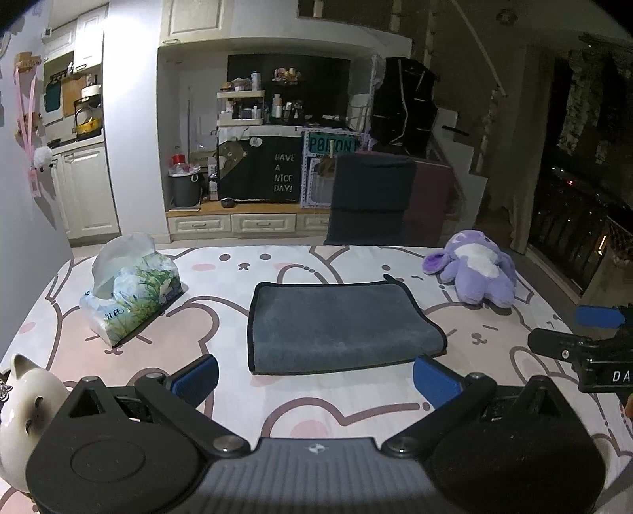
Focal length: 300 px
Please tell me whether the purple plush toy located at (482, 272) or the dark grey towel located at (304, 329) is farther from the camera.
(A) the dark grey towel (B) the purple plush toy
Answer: (B)
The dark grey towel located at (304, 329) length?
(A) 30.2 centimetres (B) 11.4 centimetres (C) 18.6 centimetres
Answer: (A)
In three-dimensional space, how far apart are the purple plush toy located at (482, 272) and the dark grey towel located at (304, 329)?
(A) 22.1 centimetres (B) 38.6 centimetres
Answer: (B)
